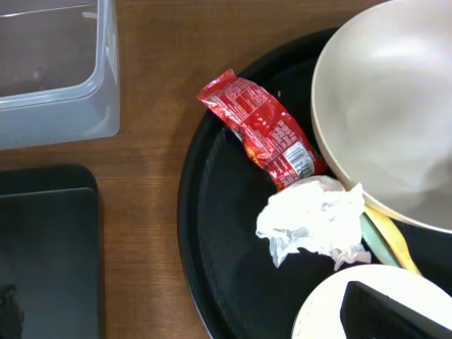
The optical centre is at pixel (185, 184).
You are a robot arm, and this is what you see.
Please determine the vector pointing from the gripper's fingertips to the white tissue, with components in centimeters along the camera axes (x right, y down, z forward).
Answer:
(9.4, -0.8, 15.2)
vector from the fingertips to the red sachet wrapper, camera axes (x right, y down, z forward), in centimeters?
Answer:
(5.7, -9.3, 18.0)
